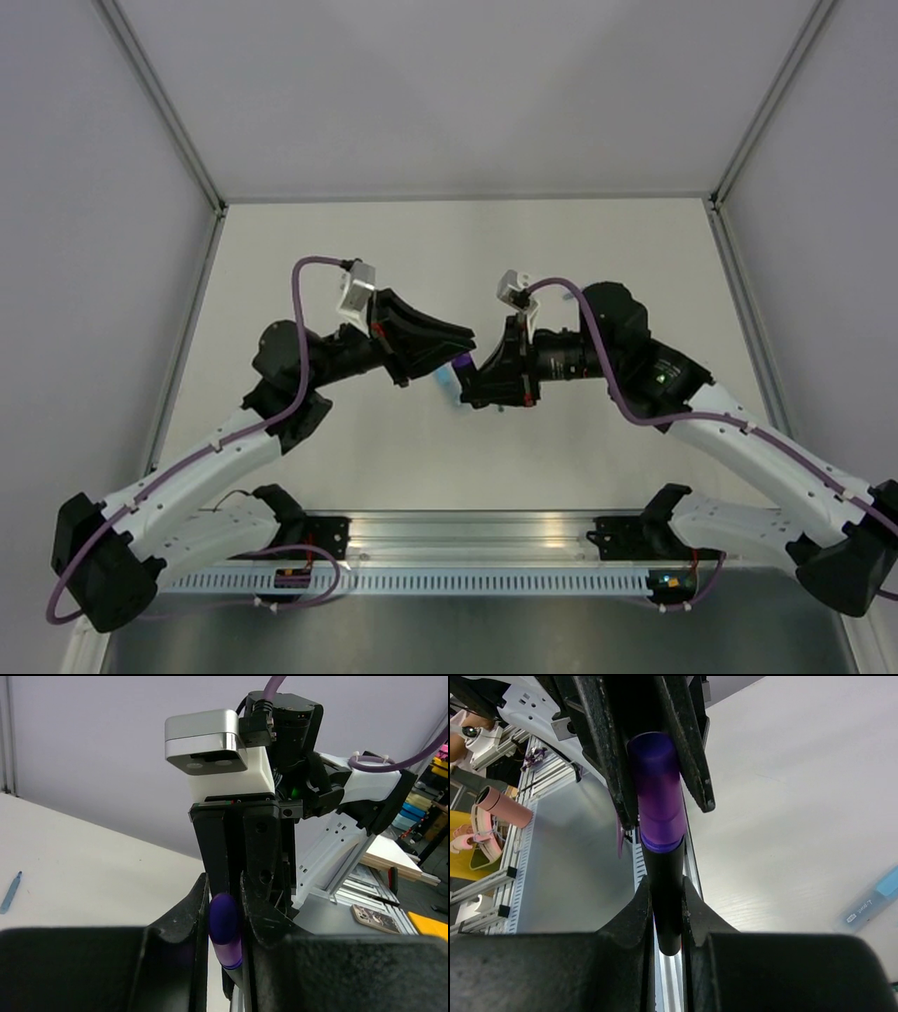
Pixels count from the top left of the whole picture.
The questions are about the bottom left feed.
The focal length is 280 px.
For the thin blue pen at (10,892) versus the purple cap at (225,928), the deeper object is the thin blue pen.
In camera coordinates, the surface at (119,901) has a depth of 58cm.
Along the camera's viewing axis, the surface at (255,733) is 15cm out.
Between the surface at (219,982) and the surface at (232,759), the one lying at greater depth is the surface at (219,982).
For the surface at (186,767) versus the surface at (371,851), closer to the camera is the surface at (186,767).
